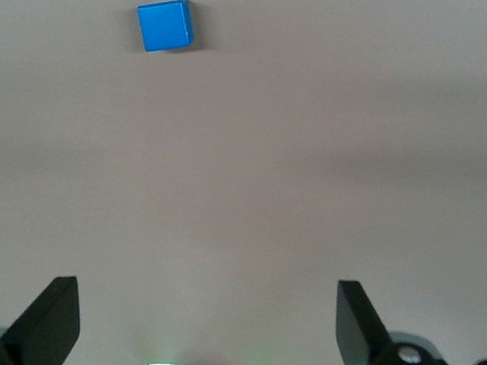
(1) Planning a pinch grasp on the small solid blue cube seen at (166,28): how wide is it (metres)?
Solution: 0.055
(2) At what distance from the camera does the small solid blue cube seen at (166,28) appear (metres)?
Solution: 0.483
